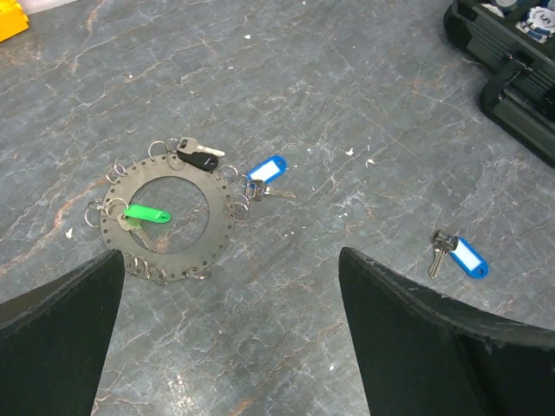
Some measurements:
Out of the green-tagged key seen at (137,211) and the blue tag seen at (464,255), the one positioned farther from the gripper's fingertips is the blue tag.
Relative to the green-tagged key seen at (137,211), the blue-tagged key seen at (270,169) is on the right in the image.
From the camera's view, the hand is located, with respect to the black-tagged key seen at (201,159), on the right.
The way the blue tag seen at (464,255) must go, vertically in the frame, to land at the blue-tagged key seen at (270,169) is up.
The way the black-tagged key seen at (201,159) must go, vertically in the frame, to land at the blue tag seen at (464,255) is down.
